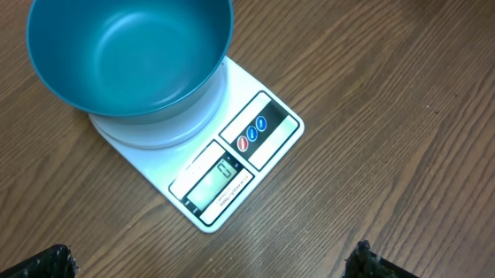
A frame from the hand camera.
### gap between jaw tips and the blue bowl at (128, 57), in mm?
The gap is 250 mm.

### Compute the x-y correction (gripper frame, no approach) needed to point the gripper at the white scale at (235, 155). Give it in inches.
Aligning the claw with the white scale at (235, 155) in the gripper frame takes 0.8 in to the right and 1.9 in down.

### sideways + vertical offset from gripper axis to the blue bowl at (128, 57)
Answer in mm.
The sideways and vertical offset from the gripper's axis to the blue bowl at (128, 57) is 85 mm to the left and 38 mm up.

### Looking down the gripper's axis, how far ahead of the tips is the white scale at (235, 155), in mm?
Around 187 mm forward.

